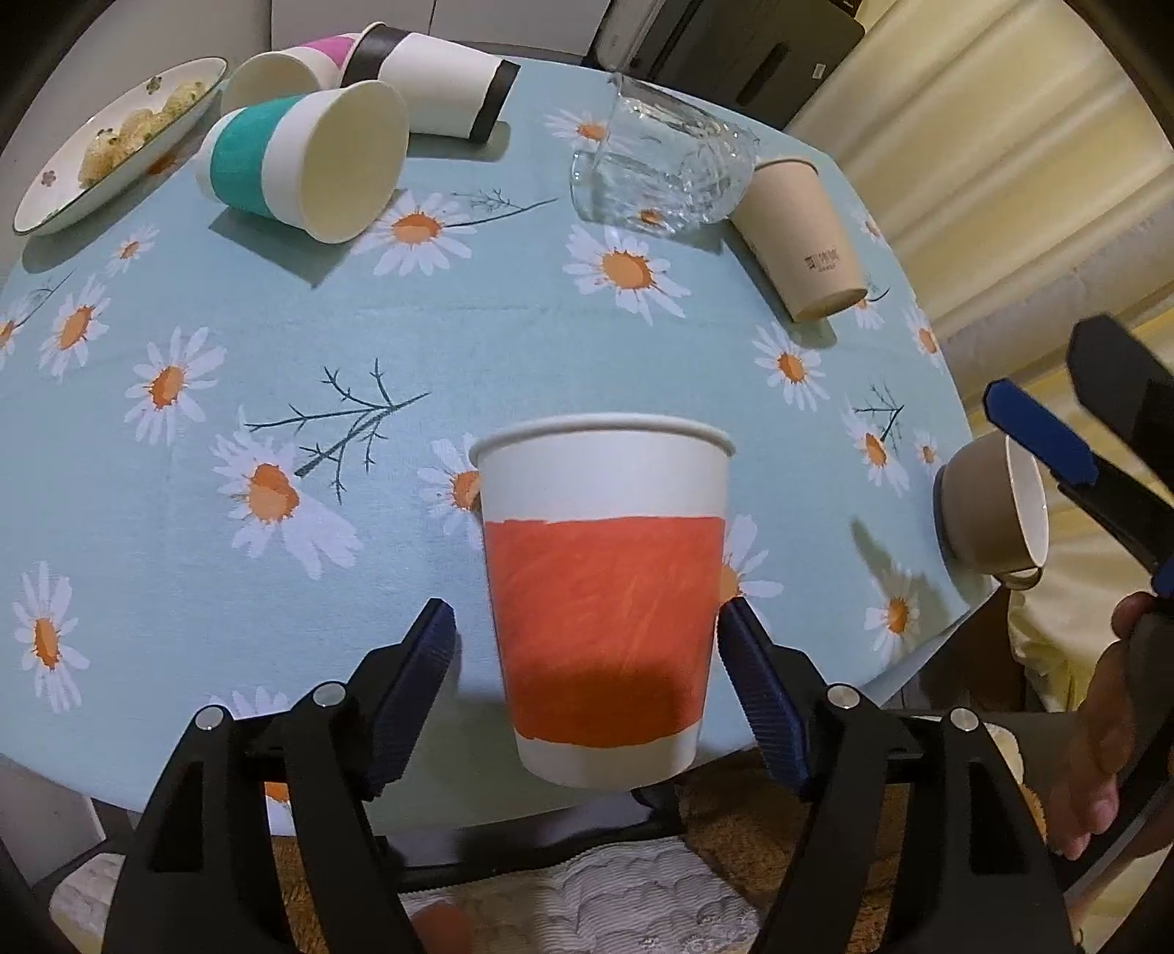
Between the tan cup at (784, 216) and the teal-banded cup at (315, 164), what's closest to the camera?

teal-banded cup

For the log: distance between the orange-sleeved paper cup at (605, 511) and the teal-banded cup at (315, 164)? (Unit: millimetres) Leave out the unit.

163

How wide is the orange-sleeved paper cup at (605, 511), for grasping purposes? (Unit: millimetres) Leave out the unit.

58

